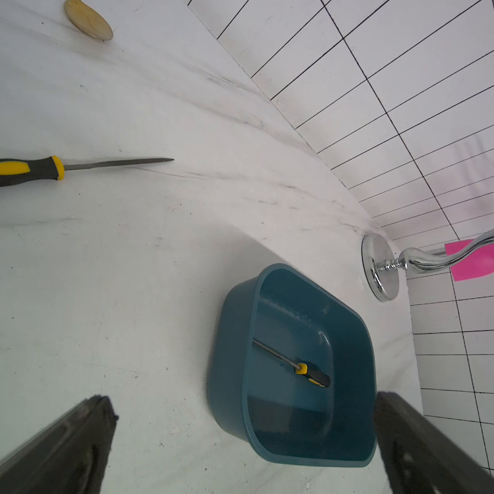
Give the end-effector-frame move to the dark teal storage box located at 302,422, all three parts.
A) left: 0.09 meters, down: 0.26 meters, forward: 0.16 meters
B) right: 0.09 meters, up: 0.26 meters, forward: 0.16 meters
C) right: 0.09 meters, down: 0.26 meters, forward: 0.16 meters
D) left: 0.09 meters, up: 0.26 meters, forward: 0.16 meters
C
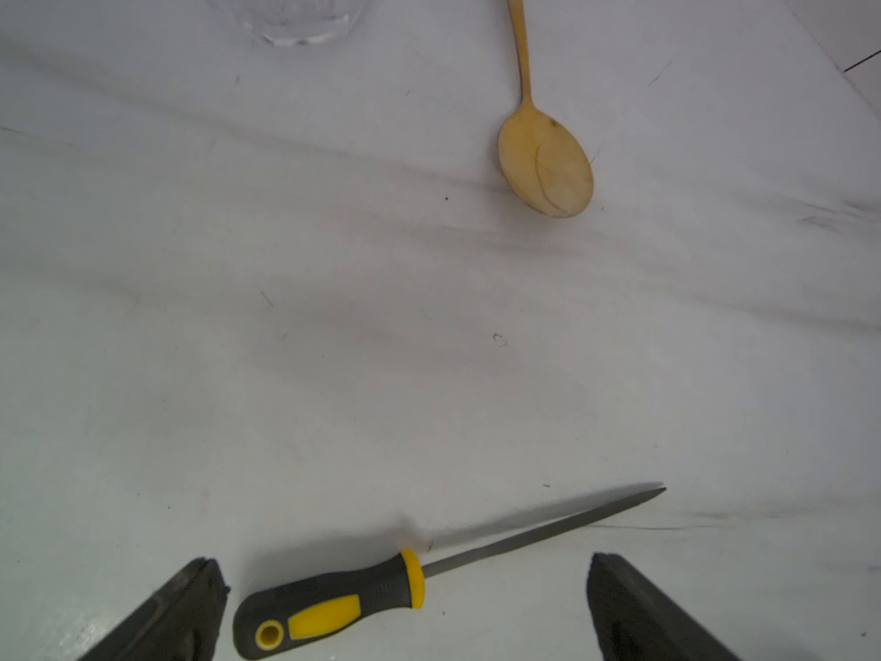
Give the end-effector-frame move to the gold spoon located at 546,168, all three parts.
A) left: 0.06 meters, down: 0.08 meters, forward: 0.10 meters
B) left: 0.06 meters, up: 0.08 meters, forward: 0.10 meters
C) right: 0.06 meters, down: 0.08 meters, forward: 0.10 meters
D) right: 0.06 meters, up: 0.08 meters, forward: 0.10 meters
D
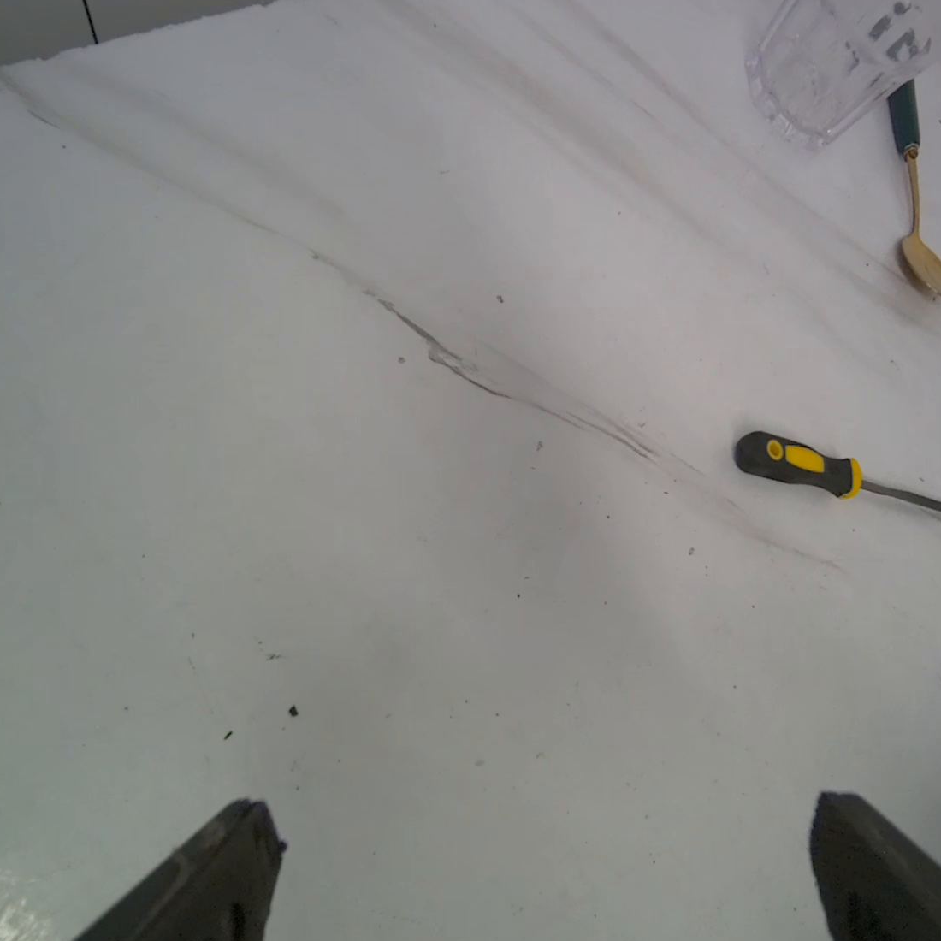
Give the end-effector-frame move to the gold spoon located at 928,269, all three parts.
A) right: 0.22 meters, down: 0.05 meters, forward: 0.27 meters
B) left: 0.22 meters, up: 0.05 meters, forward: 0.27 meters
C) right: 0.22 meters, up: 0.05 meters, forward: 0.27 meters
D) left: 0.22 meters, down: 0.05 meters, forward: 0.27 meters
C
